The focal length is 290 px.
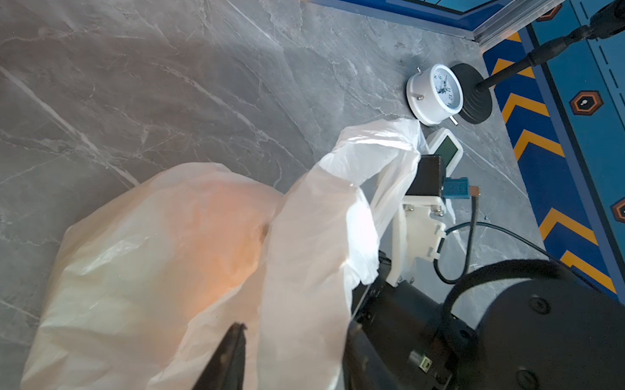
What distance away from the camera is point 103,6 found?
273 mm

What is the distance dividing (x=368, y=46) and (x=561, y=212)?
520 millimetres

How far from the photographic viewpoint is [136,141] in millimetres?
267

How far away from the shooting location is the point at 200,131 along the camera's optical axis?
0.299 m

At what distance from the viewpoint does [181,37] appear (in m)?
0.308

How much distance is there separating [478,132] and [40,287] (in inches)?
25.95

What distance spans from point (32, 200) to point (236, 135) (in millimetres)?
186

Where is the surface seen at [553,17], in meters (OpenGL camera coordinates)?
(0.482, 0.335, -0.584)

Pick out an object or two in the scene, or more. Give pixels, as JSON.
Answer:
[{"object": "bag", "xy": [162, 257]}]

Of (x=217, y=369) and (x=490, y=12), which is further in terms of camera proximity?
(x=490, y=12)

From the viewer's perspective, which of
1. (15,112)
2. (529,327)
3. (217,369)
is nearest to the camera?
(217,369)

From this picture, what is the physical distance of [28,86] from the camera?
0.760ft

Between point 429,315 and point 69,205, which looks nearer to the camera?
point 429,315

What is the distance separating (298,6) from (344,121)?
17.5 cm

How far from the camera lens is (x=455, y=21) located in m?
0.629

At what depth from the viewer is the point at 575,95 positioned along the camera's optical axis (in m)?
0.576

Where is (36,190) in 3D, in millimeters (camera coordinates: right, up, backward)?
(-230, 4, -224)

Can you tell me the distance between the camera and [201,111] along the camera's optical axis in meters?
0.304
